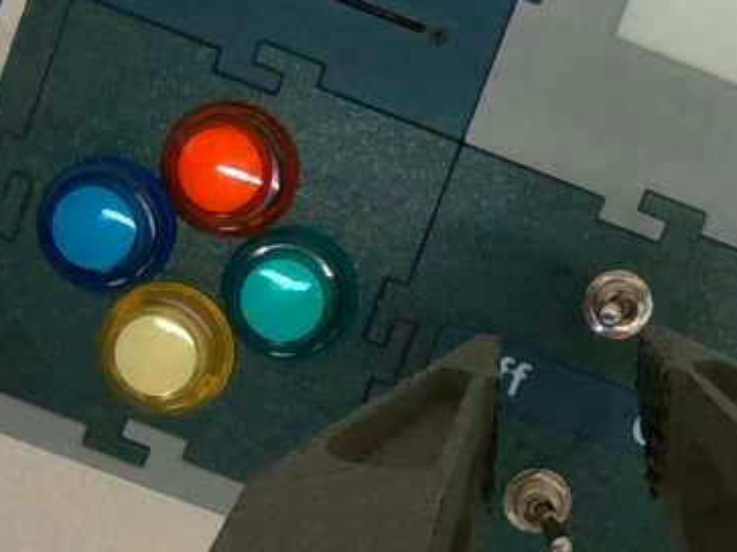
which nearer the spot at (161, 484) or the white display at (729, 23):
The white display at (729, 23)
